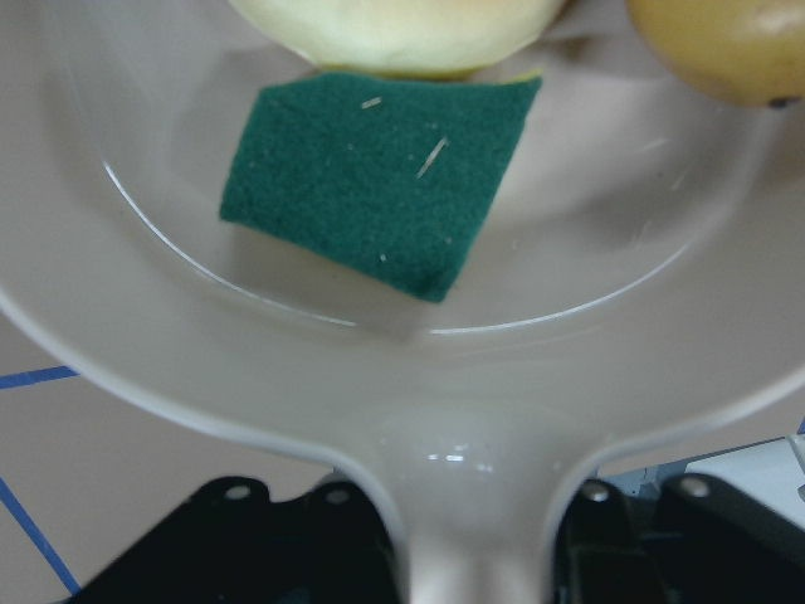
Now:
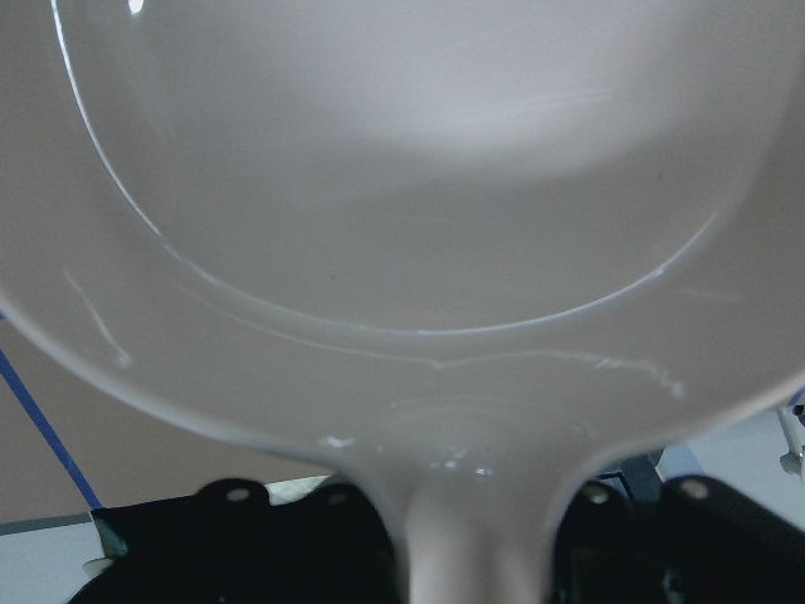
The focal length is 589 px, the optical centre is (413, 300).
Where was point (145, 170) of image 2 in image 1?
[74, 198]
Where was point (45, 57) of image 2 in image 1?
out of view
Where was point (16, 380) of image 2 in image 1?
out of view
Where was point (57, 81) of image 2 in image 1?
out of view
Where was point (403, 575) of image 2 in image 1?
on the gripper
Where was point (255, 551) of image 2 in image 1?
on the gripper
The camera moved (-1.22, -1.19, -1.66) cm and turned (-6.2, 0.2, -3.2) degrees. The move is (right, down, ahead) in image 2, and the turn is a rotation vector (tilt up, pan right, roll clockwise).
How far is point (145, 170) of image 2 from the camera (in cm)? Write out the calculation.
In image 1: (74, 198)
Lens distortion: small
With the camera's turn undone = (74, 198) rotated by (6.2, -0.2, 3.2) degrees = (70, 111)
Parallax in x = 70 - 145 = -75 px
Pixels from centre = 70 - 413 = -343 px
Depth = (focal length * move right - pixels from centre * move ahead) / parallax = (589 * (-1.22) - (-343) * (-1.66)) / (-75) = (-718.58 - 569.38) / (-75) = -1287.96 / (-75) = 17.2 cm
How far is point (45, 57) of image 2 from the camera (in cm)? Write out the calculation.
In image 1: out of view, so can't triangulate
Estimated depth ≈ 15.8 cm
